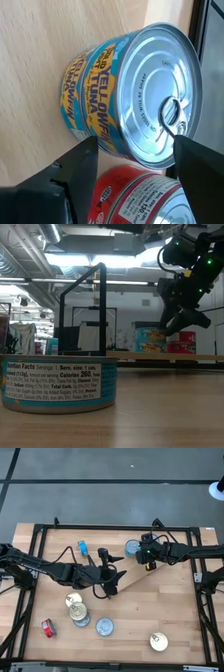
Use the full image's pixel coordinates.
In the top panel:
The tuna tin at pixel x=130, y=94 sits 2.8 cm from the gripper's fingertips.
